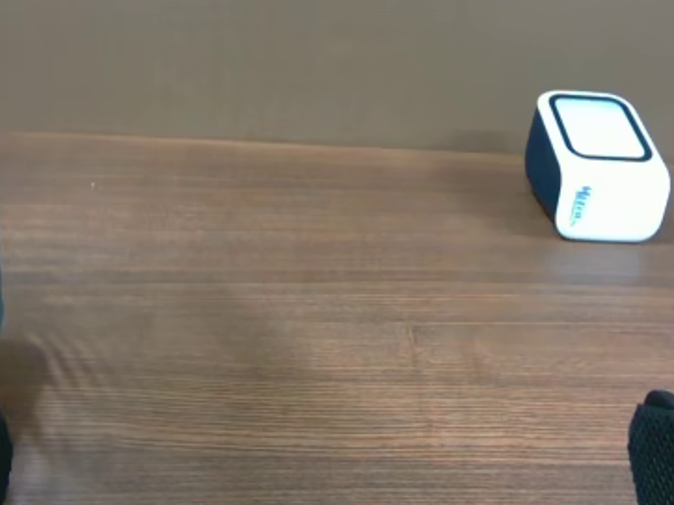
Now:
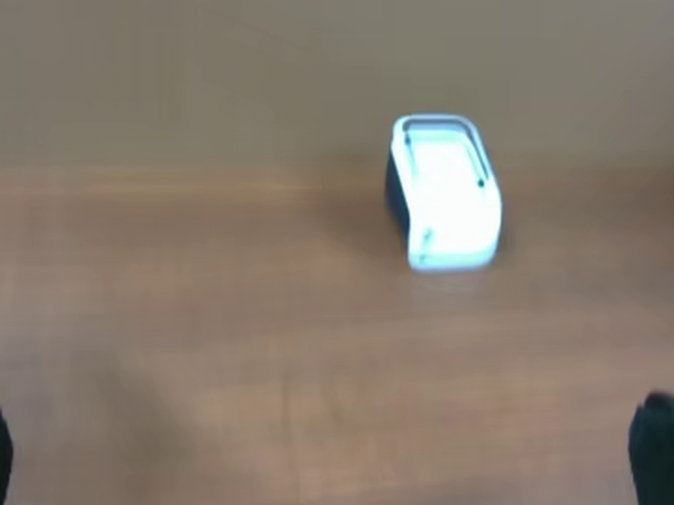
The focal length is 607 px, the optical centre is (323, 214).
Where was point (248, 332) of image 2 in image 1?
[373, 282]
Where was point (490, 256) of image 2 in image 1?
[654, 232]
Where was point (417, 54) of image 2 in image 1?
[566, 19]
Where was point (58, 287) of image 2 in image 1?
[175, 228]
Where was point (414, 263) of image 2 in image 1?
[563, 229]
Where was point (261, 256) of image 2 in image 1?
[388, 217]
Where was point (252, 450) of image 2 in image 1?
[376, 390]
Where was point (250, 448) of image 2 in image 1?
[374, 388]
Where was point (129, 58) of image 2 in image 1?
[264, 14]
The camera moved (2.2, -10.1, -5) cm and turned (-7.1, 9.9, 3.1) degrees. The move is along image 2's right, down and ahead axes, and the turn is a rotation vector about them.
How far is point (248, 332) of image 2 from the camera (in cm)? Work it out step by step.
Same point in image 1: (373, 282)
Lens distortion: small
Without the rotation = (373, 282) rotated by (7.1, -9.9, -3.1) degrees = (269, 206)
Parallax in y = 206 - 332 = -126 px
Pixels from centre = 206 - 214 = -8 px
Depth = (focal length · move down - pixels from centre · move ahead) / parallax = (607 · (-10.1) - (-8) · (-5)) / (-126) = (-6130.7 - 40) / (-126) = -6170.7 / (-126) = 49.0 cm
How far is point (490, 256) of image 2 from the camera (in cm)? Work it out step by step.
Same point in image 1: (654, 232)
Lens distortion: small
Without the rotation = (654, 232) rotated by (7.1, -9.9, -3.1) degrees = (528, 144)
Parallax in y = 144 - 256 = -112 px
Pixels from centre = 144 - 214 = -70 px
Depth = (focal length · move down - pixels from centre · move ahead) / parallax = (607 · (-10.1) - (-70) · (-5)) / (-112) = (-6130.7 - 350) / (-112) = -6480.7 / (-112) = 57.9 cm
